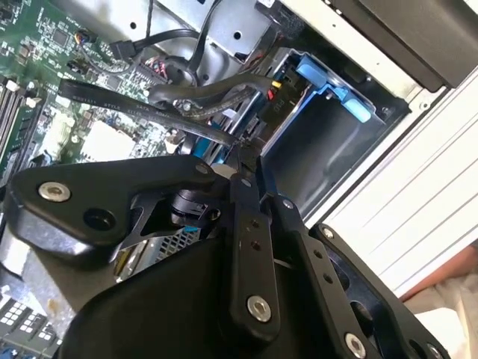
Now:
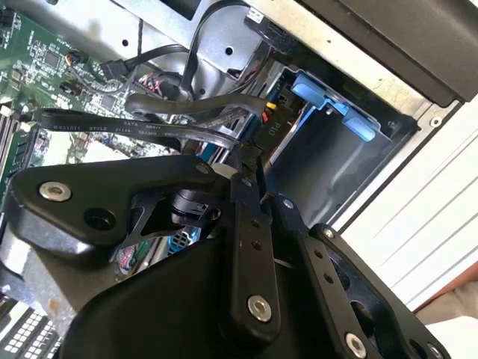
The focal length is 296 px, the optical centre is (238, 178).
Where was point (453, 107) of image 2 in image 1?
[441, 92]
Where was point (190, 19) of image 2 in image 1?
[202, 2]
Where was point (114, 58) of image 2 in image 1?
[123, 39]
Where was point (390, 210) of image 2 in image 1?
[379, 201]
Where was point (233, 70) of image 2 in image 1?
[240, 54]
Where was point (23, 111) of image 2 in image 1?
[28, 87]
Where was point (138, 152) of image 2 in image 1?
[140, 134]
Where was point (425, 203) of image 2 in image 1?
[412, 195]
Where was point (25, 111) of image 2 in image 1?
[30, 87]
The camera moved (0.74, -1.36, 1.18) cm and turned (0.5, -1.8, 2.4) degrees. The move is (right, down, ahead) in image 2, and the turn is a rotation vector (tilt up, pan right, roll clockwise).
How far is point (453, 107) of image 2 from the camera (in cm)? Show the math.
In image 1: (441, 92)
Lens distortion: small
Without the rotation = (441, 92) rotated by (-0.5, 1.8, -2.4) degrees = (451, 84)
Parallax in y = 84 - 107 = -23 px
Pixels from centre = 84 - 178 = -94 px
Depth = (focal length * move down - pixels from centre * move ahead) / parallax = (296 * (-1.36) - (-94) * 1.18) / (-23) = (-402.56 - (-110.92)) / (-23) = -291.64 / (-23) = 12.7 cm
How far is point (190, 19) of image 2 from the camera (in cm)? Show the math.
In image 1: (202, 2)
Lens distortion: small
Without the rotation = (202, 2) rotated by (-0.5, 1.8, -2.4) degrees = (204, 8)
Parallax in x = 204 - 190 = 14 px
Pixels from centre = 204 - 238 = -34 px
Depth = (focal length * move right - pixels from centre * move ahead) / parallax = (296 * 0.74 - (-34) * 1.18) / 14 = (219.04 - (-40.12)) / 14 = 259.16 / 14 = 18.5 cm
